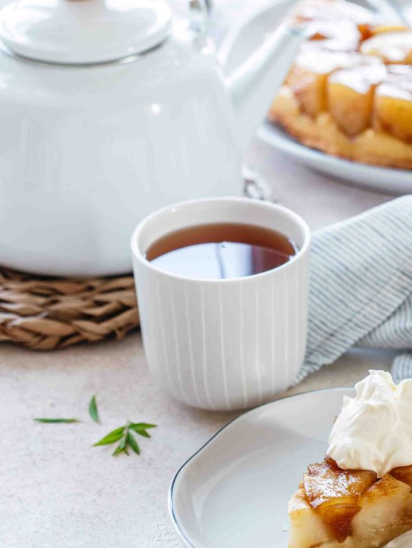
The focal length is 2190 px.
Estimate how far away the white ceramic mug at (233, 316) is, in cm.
120.7
